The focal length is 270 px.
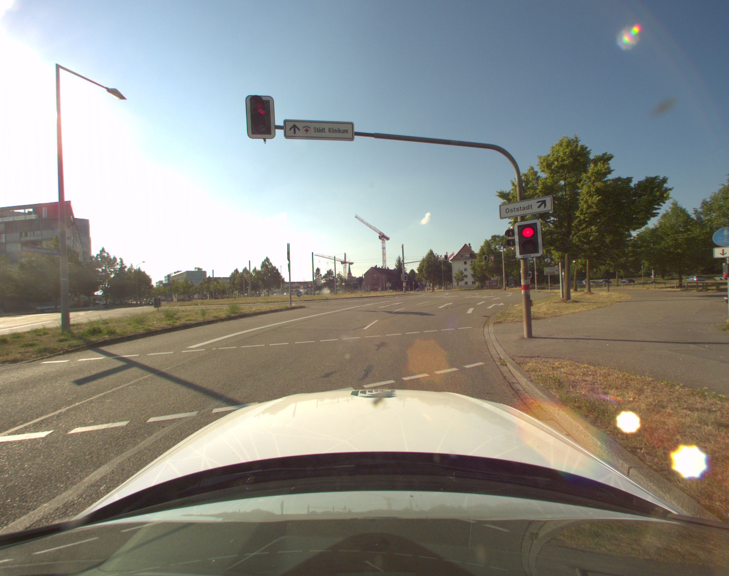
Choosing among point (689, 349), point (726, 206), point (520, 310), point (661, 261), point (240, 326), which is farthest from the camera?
point (661, 261)

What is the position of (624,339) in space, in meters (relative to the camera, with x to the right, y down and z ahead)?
(6.12, 1.26, 6.55)

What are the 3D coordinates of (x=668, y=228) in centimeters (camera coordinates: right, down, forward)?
(3019, -581, 2760)

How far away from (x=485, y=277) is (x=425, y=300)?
181 ft

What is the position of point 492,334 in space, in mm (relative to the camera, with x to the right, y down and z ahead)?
(3747, 1452, 8340)

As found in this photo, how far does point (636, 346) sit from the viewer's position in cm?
584

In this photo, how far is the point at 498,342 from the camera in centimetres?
724

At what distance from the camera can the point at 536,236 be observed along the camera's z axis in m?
15.5

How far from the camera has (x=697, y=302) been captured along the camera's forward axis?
12654mm

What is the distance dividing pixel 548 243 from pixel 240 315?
1816 cm

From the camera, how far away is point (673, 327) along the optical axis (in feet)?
24.7

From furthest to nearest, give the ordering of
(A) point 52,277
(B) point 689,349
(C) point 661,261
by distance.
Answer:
(A) point 52,277, (C) point 661,261, (B) point 689,349

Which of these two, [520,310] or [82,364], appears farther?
[520,310]

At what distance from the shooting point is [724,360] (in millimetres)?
4525

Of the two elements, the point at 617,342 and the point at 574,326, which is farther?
the point at 574,326

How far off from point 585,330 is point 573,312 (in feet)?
16.2

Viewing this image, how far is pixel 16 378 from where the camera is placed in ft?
16.5

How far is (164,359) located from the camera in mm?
6165

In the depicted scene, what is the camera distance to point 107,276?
55.7 metres

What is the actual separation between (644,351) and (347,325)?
8.52 m

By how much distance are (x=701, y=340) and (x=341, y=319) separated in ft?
37.6

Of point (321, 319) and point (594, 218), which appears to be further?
point (594, 218)

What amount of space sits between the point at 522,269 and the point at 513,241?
6.78m
